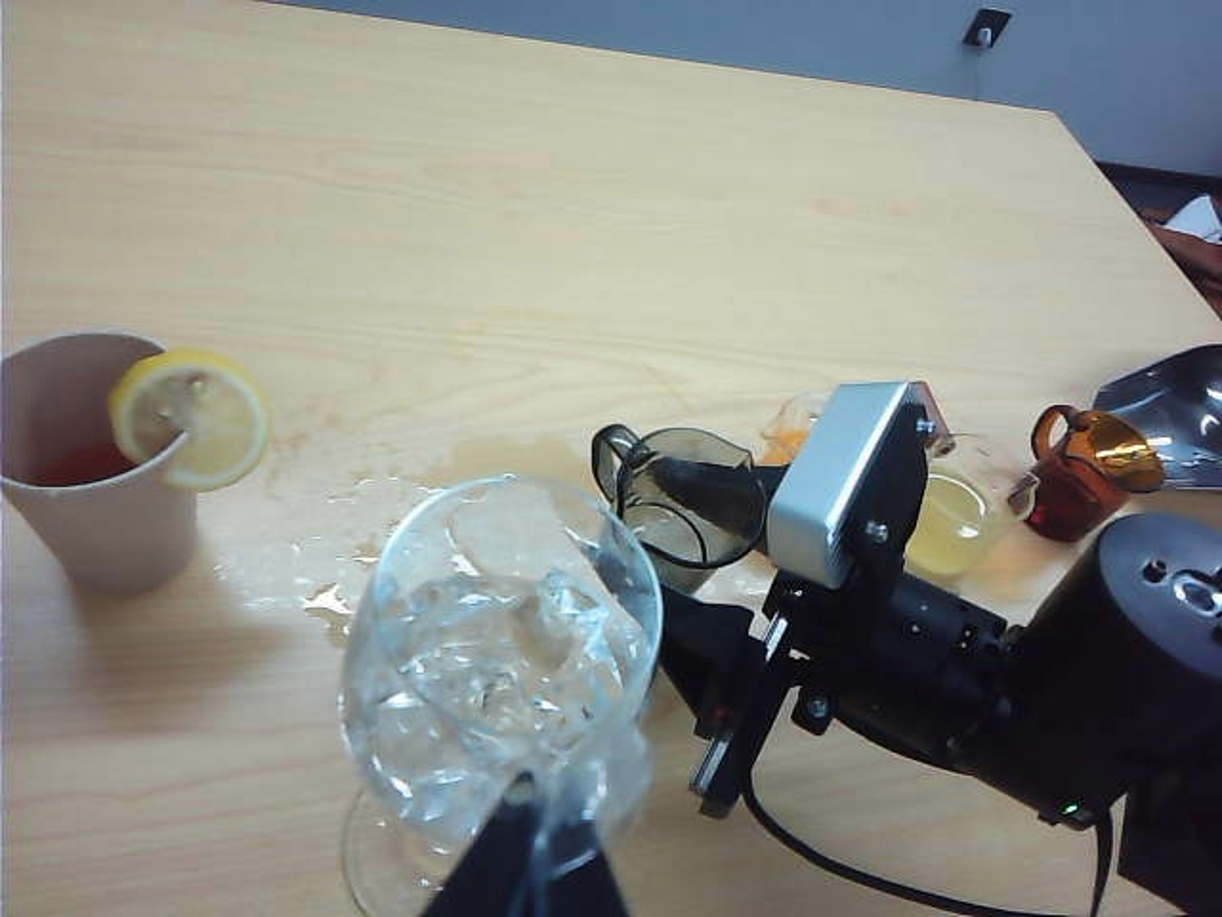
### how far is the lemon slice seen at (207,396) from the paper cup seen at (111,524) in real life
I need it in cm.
My estimate is 5.8 centimetres.

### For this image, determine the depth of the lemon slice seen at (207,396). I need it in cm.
Depth: 31.5 centimetres.

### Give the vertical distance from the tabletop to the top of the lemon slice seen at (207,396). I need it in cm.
It reaches 10.7 centimetres.

